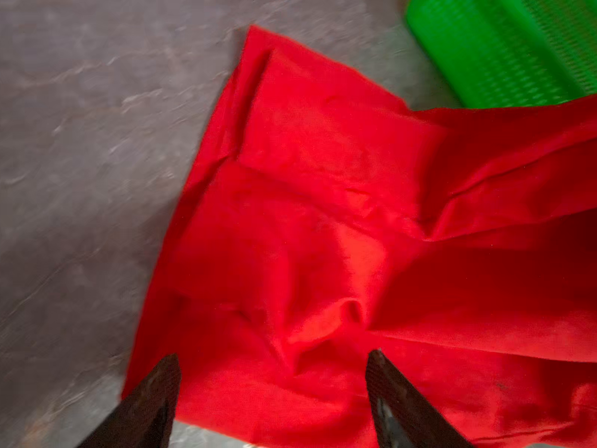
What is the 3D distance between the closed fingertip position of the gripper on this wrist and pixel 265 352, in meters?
0.073

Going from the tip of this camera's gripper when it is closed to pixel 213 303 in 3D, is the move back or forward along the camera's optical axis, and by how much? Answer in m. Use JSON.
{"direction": "forward", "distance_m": 0.064}

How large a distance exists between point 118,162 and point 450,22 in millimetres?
396

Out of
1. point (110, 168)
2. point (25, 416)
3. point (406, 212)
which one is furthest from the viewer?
point (406, 212)

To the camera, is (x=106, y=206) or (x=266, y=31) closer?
(x=106, y=206)

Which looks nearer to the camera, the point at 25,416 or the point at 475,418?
the point at 25,416

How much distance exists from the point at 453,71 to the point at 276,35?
244 mm

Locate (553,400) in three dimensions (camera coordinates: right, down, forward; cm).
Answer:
(17.2, 11.2, 19.2)

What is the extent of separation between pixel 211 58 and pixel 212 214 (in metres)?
0.155

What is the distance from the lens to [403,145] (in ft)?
0.801

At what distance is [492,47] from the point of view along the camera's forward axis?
0.304 metres

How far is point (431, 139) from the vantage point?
25.2 cm

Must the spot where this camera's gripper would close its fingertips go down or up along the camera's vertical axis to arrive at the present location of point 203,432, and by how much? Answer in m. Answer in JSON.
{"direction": "down", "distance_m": 0.072}

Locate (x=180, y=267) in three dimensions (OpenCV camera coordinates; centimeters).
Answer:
(-8.0, 2.7, 16.1)

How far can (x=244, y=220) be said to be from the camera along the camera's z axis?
0.182m

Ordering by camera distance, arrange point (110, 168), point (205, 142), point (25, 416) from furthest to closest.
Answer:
point (205, 142), point (110, 168), point (25, 416)

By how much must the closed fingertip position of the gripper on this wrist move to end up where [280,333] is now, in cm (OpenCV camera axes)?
(-0.2, 1.7, 7.3)

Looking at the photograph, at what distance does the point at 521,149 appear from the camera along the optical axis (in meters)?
0.206

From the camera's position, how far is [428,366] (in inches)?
7.88

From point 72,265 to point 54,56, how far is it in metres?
0.158

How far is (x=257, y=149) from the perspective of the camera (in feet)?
0.670

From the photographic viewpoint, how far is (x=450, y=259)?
222 mm

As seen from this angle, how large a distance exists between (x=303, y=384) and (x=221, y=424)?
56 millimetres

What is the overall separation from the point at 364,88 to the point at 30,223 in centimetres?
30.1

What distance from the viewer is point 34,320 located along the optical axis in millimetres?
134

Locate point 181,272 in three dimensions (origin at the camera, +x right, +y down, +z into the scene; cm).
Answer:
(-7.8, 3.0, 16.0)
